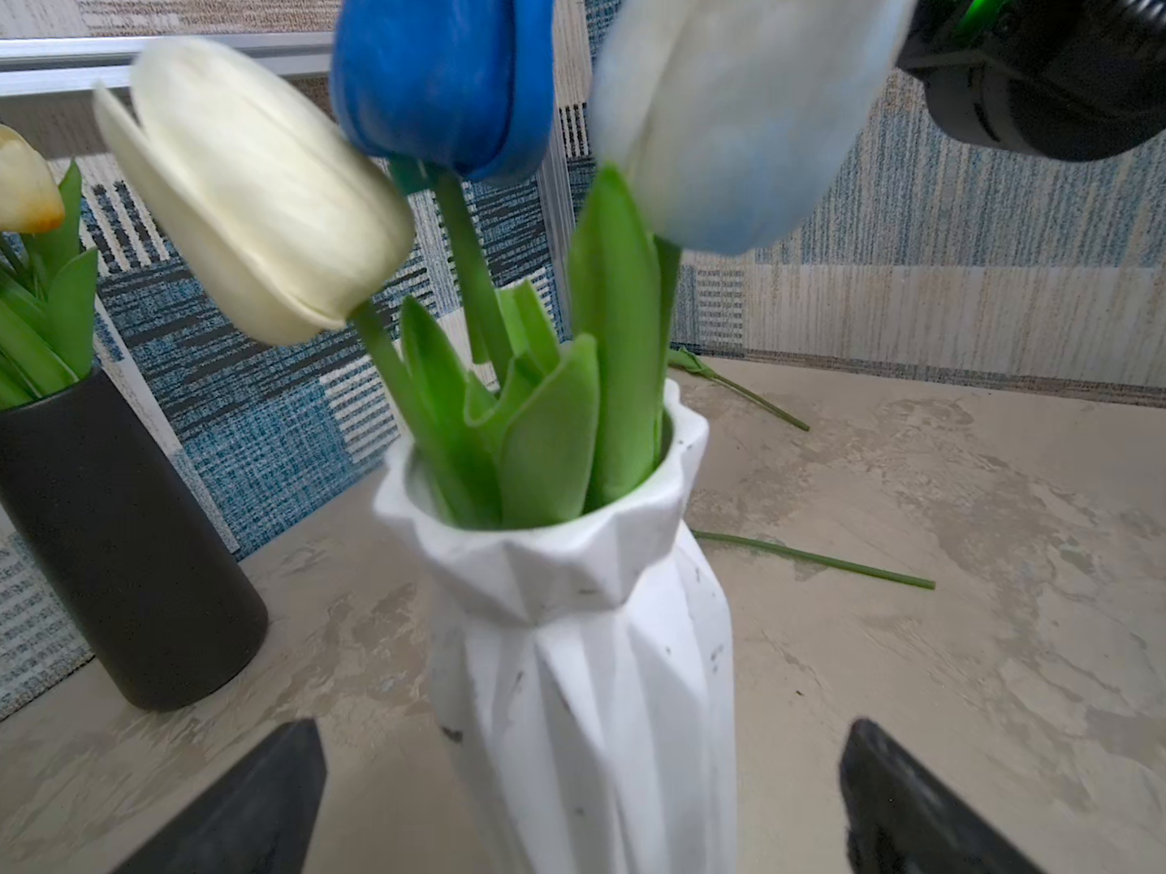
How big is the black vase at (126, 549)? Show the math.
Real span ~ 20.9 cm
Edges: (30, 403), (218, 687)
Apparent span = sqrt((218 - 30)**2 + (687 - 403)**2) = 341 px
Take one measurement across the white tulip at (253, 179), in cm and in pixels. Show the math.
Real span ~ 3.1 cm
Edges: (175, 243), (329, 118)
Apparent span = sqrt((329 - 175)**2 + (243 - 118)**2) = 198 px
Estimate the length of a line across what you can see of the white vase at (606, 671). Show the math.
Real span ~ 7.5 cm
Edges: (430, 691), (731, 657)
Apparent span = sqrt((731 - 430)**2 + (691 - 657)**2) = 303 px
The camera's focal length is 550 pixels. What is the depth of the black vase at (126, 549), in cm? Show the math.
Depth = focal length * real span / apparent span = 550 * 20.9 / 341 = 33.7 cm
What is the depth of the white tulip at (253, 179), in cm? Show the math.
Depth = focal length * real span / apparent span = 550 * 3.1 / 198 = 8.6 cm
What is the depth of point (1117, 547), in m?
0.372
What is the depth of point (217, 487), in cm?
53.5
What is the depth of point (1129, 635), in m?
0.318
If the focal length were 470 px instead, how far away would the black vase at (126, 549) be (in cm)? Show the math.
Depth = focal length * real span / apparent span = 470 * 20.9 / 341 = 28.8 cm
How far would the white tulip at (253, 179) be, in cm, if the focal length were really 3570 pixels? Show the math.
Depth = focal length * real span / apparent span = 3570 * 3.1 / 198 = 55.9 cm
